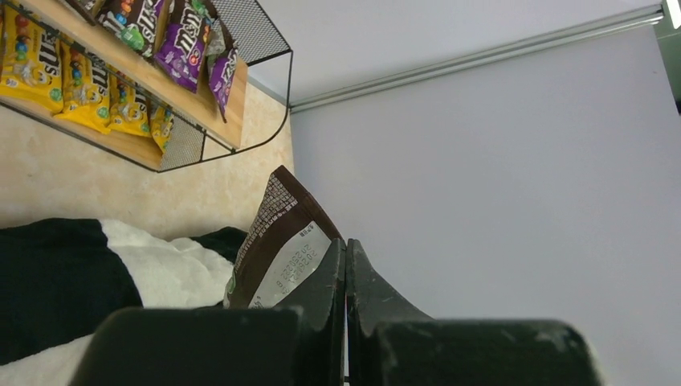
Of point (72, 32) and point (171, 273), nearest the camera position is point (72, 32).
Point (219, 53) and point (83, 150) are 22.5 cm apart.
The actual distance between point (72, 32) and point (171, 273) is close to 26.0 cm.
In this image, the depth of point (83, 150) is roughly 46.0 cm.
